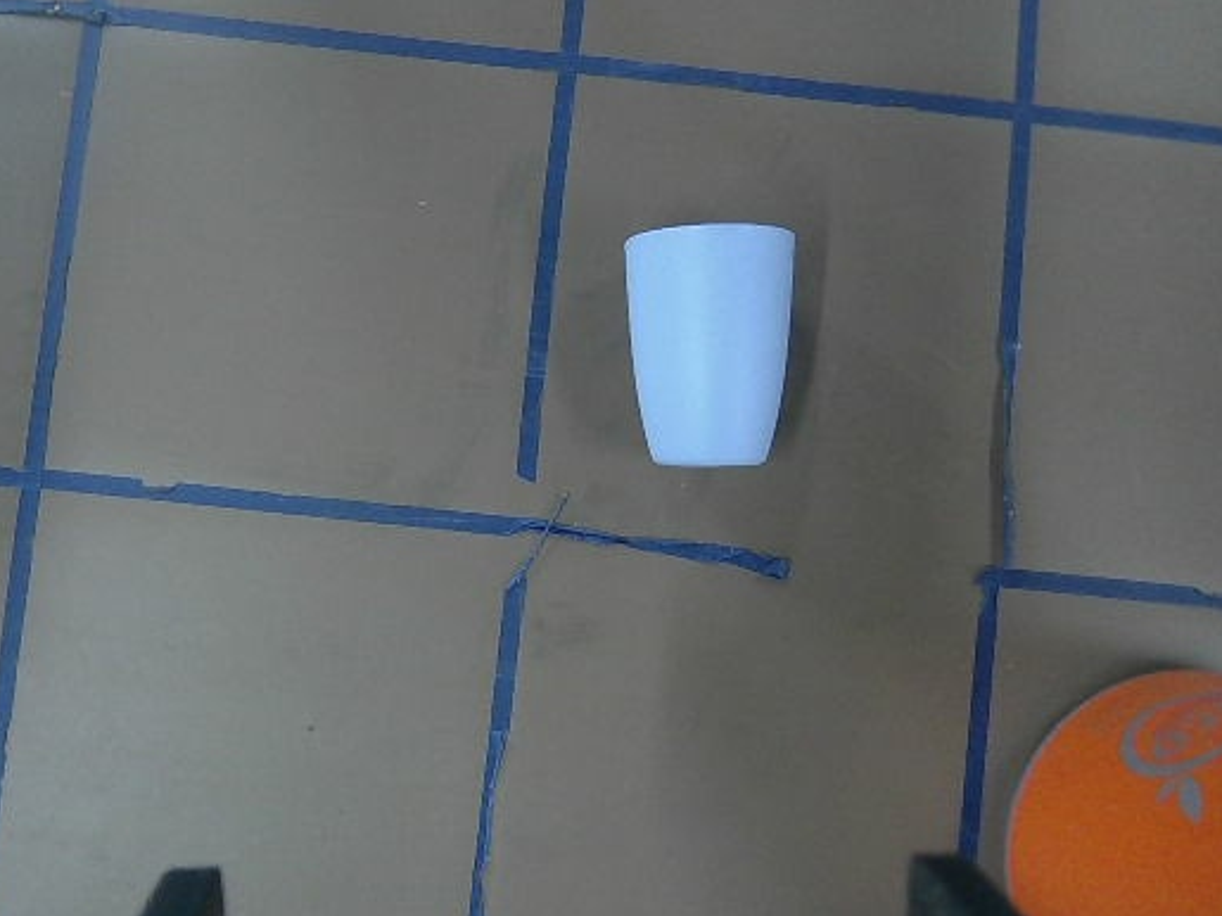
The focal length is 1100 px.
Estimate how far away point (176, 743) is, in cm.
54.2
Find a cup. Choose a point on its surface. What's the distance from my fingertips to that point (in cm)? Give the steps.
Where the fingertips would meet: pixel (559, 884), depth ≈ 16.0 cm
Cup: pixel (705, 283), depth ≈ 48.7 cm
Forward = object depth - fingertip depth = 48.7 - 16.0 = 32.7 cm
Right of the fingertips ≈ 9.0 cm
Down from the fingertips ≈ -14.8 cm
Total distance = √(forward² + right² + down²) = √(32.7² + 9.0² + (-14.8)²) = 37.0 cm
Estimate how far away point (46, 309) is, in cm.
55.2
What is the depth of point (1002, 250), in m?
0.560
